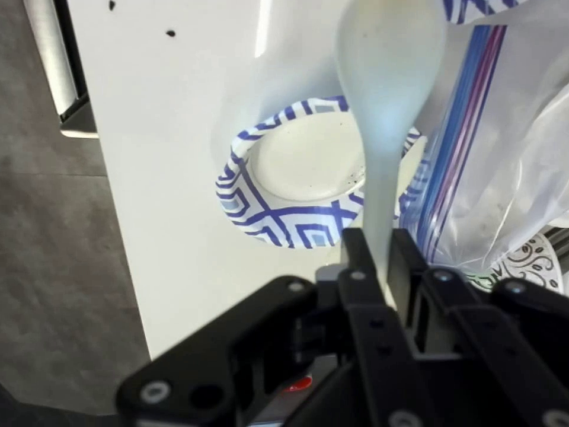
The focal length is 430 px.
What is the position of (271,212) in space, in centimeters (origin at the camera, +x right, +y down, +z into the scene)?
(-1.0, -0.1, 35.0)

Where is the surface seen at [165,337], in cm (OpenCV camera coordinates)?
(-14.9, 15.5, 54.8)

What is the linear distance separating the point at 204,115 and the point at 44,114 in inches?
47.37

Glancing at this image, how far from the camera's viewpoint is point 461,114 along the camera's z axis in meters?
0.260

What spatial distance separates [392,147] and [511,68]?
0.475 ft

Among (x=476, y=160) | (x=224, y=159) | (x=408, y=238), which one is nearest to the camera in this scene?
(x=408, y=238)

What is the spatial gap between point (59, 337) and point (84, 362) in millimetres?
363

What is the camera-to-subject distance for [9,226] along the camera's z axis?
1.675 m

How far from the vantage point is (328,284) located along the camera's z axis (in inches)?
5.21

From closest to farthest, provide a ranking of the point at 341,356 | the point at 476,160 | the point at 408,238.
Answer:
1. the point at 341,356
2. the point at 408,238
3. the point at 476,160

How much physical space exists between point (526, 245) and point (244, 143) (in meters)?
0.295

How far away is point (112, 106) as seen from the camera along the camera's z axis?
283 mm

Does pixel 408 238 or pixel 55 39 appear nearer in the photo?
pixel 408 238

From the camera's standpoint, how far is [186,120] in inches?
11.67

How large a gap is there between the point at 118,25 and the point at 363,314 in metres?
0.220

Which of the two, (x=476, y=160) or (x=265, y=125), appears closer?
(x=265, y=125)

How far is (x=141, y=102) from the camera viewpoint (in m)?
0.283

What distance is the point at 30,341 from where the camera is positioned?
7.948ft

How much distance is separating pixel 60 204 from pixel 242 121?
1506mm

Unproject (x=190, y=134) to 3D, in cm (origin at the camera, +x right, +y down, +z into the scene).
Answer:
(-6.5, -5.5, 30.6)

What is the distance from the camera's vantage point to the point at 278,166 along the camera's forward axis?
33.4 centimetres

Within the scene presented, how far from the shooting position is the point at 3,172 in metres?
1.456

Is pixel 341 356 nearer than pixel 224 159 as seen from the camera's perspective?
Yes
